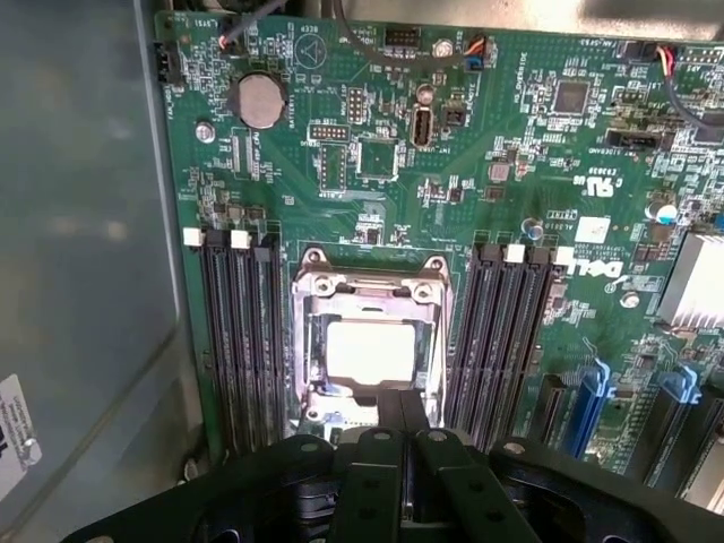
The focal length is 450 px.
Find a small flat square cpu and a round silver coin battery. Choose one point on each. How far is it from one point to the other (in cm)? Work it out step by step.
Small flat square cpu: at (369, 351), depth ≈ 21.5 cm
Round silver coin battery: at (258, 100), depth ≈ 17.3 cm
Gap in the image plane ≈ 11.4 cm
Depth gap = 21.5 - 17.3 = 4.2 cm
Total distance = sqrt(gap in the image plane^2 + depth gap^2) = sqrt(11.4^2 + 4.2^2) = 12.1 cm
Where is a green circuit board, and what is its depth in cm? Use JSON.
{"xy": [509, 148], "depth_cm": 18.0}
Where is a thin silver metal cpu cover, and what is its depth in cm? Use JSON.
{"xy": [369, 298], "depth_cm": 20.5}
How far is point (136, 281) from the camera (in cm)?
17.5
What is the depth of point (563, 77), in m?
0.168
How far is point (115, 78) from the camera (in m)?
0.151
